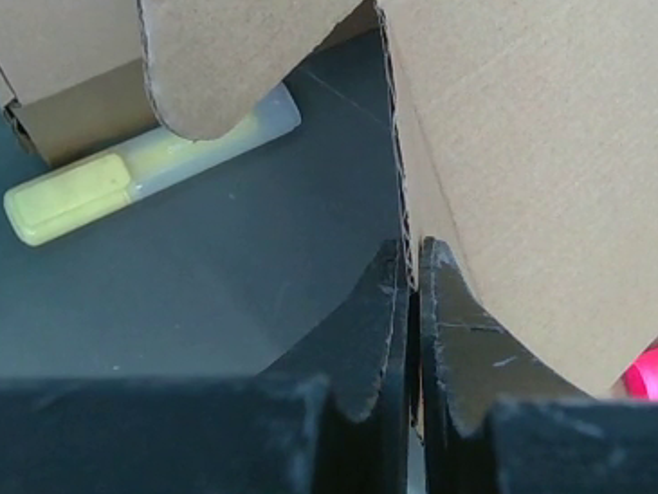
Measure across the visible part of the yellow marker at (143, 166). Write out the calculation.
Real size ≈ 11.7 cm
Endpoints: (10, 222), (293, 104)
Apparent size = √((293 − 10)² + (222 − 104)²) = 307 px
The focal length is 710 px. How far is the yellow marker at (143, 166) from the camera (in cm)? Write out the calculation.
Distance = focal length × real size / apparent size = 710 × 11.7 / 307 = 27.1 cm
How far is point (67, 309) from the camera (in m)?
0.269
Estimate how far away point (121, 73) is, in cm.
24.0
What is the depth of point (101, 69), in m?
0.233
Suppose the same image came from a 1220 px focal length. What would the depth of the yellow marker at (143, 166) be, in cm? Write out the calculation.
Distance = focal length × real size / apparent size = 1220 × 11.7 / 307 = 46.5 cm
